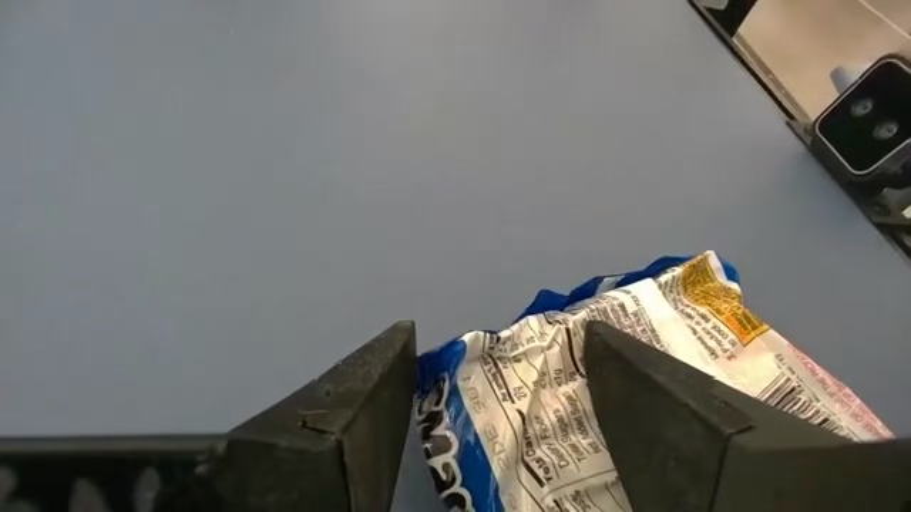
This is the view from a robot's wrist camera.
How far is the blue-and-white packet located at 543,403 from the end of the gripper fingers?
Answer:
Distance is 19 mm.
